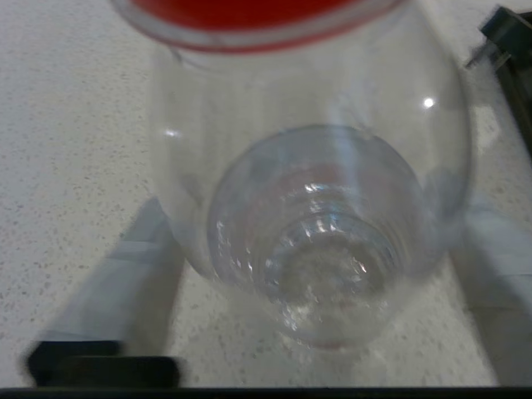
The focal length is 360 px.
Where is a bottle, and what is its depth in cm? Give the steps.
Pixel: (309, 117)
Opposite edges: (153, 172), (469, 172)
Span in the image = 469 - 153 = 316 px
Actual span ≈ 21.2 cm
Distance = focal length * actual span / span in the image = 360 * 21.2 / 316 = 24.2 cm
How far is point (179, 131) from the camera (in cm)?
27.0
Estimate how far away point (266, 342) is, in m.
0.20
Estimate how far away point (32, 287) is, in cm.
23.6
